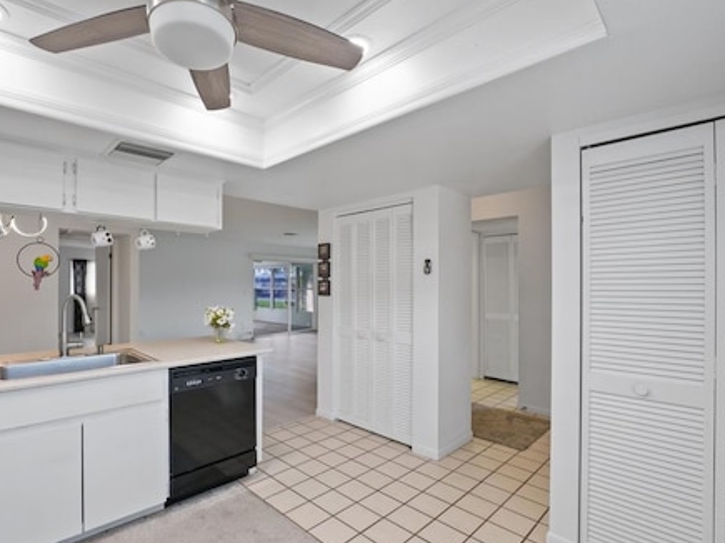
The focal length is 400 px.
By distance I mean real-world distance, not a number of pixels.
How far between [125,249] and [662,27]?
22.4 ft

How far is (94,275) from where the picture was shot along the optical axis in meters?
5.87

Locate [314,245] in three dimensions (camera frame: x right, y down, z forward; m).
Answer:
(-1.36, -0.67, 10.31)

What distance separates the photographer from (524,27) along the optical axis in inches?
61.4

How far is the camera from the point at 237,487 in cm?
261

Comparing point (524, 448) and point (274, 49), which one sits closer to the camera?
point (274, 49)

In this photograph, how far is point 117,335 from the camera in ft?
20.2

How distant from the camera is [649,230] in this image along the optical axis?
206 cm

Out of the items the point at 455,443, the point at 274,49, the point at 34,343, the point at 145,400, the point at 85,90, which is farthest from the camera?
the point at 34,343

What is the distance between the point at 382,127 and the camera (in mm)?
2113

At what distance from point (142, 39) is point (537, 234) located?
13.7 ft

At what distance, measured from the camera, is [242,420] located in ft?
8.93

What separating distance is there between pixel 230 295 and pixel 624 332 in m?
7.61

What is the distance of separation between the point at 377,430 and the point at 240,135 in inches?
110

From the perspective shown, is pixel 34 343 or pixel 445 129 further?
pixel 34 343

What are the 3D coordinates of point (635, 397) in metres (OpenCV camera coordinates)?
(1.29, 0.61, 2.07)

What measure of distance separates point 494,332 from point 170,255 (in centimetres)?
584

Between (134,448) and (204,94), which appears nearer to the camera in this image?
(204,94)

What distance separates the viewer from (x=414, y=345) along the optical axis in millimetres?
3432

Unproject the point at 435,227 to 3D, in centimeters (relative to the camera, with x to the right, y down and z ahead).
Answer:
(56, -35, 331)

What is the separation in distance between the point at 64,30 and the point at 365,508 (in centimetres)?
279

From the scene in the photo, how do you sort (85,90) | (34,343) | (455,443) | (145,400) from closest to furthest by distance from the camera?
1. (85,90)
2. (145,400)
3. (455,443)
4. (34,343)

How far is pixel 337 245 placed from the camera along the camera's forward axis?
13.3 feet
